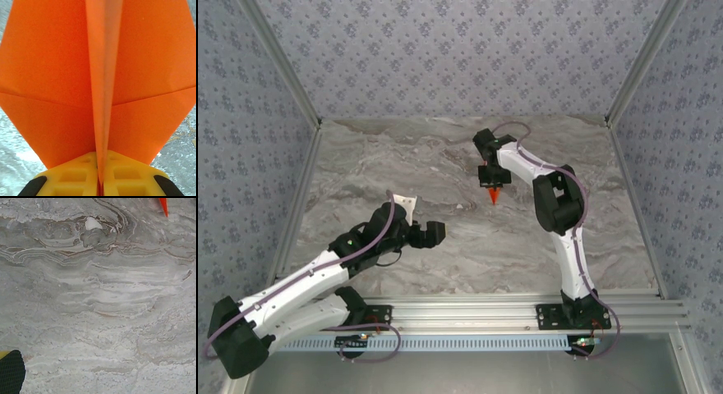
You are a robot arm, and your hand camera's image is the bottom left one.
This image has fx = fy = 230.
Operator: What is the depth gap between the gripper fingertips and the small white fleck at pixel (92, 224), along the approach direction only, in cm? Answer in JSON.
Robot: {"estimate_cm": 21.5}
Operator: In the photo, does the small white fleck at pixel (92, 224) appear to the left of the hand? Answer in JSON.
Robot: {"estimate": true}
